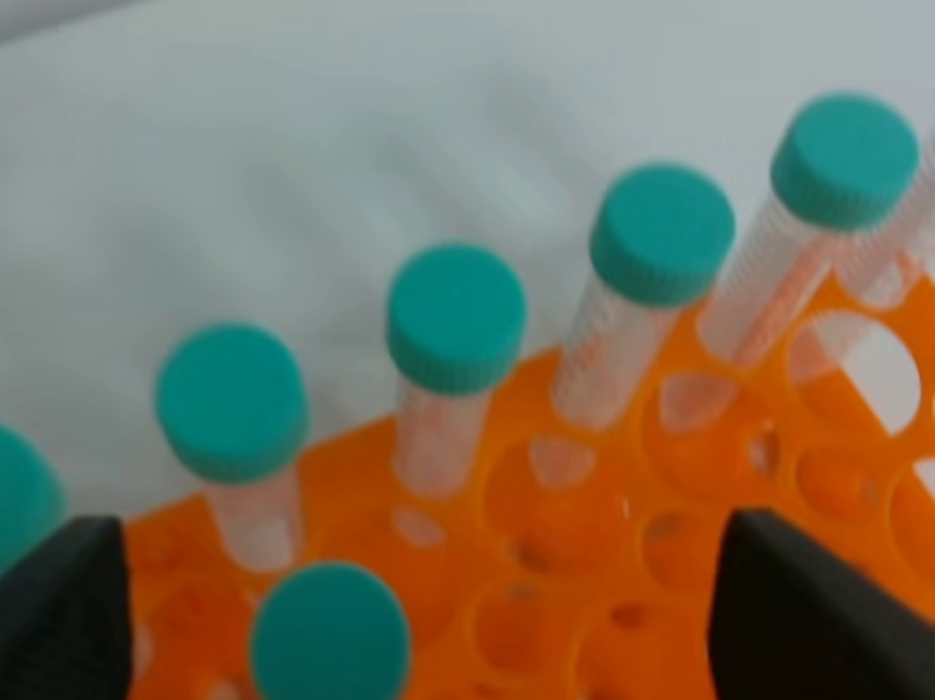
my fingertips and the test tube rack near x=661, y=516, less than 0.05 m apart? (Y/N) N.
